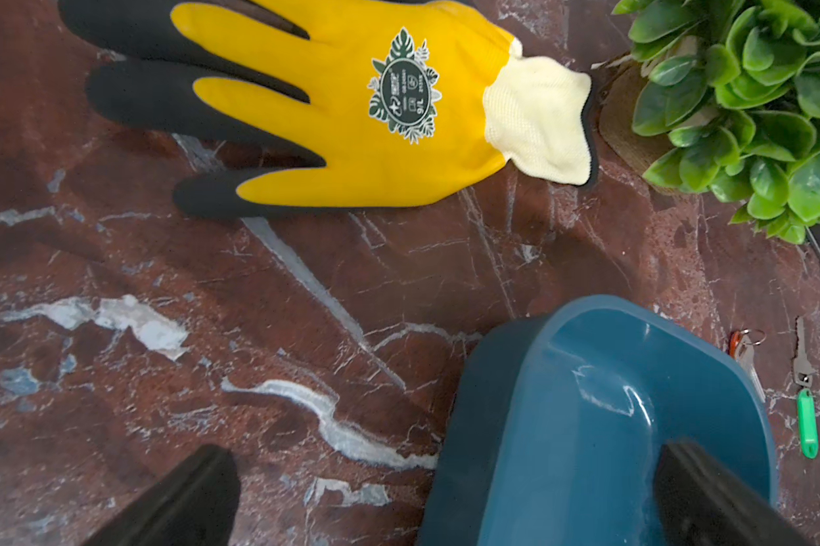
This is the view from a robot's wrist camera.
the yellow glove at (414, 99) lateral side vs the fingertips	left
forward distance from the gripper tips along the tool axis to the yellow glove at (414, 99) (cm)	15
